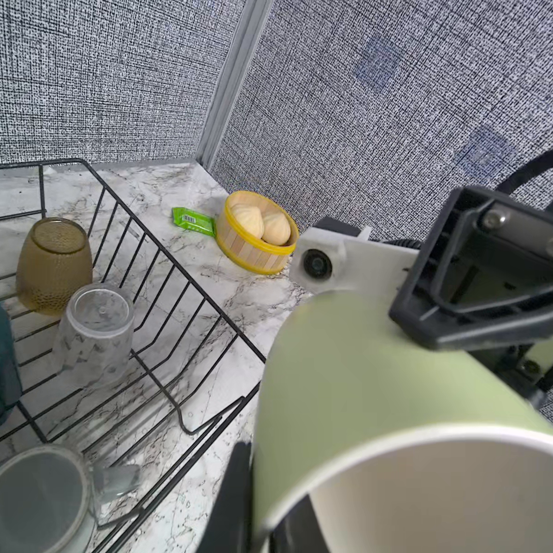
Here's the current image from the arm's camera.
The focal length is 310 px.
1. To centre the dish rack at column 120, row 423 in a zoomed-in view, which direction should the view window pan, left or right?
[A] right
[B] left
B
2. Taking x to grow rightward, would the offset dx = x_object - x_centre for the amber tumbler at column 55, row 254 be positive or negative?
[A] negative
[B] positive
A
